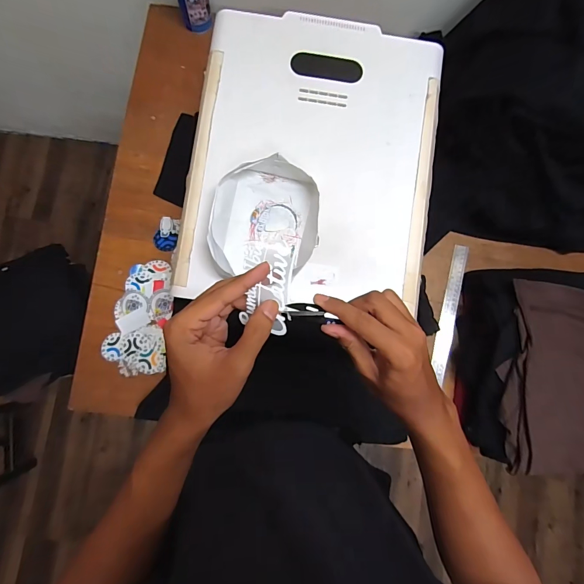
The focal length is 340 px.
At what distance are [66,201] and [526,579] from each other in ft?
6.19

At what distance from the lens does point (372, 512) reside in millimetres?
330

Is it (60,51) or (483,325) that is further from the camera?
(60,51)

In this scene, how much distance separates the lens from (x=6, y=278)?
0.90m

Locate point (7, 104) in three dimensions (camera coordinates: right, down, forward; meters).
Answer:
(-1.298, -0.857, 1.548)

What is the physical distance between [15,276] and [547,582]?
2.25 metres

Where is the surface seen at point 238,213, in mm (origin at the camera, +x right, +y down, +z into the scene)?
(-85, -126, 547)

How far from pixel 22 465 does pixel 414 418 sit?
64.26 inches

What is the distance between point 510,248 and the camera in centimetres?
75.1

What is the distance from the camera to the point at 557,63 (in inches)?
19.09

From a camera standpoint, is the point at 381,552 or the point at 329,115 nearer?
the point at 381,552

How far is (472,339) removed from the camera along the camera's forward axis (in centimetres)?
66.3

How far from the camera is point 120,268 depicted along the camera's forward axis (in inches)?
27.47

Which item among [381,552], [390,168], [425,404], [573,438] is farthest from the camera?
[573,438]

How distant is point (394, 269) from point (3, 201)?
1.73 m

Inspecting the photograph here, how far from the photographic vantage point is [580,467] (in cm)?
63.0

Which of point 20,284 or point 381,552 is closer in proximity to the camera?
point 381,552

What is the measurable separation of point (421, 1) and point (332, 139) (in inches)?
17.62

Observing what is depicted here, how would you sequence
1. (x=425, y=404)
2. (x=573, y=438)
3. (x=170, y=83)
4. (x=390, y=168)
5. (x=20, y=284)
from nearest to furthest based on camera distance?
(x=425, y=404)
(x=390, y=168)
(x=573, y=438)
(x=170, y=83)
(x=20, y=284)

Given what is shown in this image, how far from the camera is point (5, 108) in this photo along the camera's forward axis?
1.55 metres

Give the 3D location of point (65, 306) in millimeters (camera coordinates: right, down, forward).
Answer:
(-608, 39, 910)

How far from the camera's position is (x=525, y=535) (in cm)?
144.4

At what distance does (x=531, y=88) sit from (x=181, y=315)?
60.4 cm
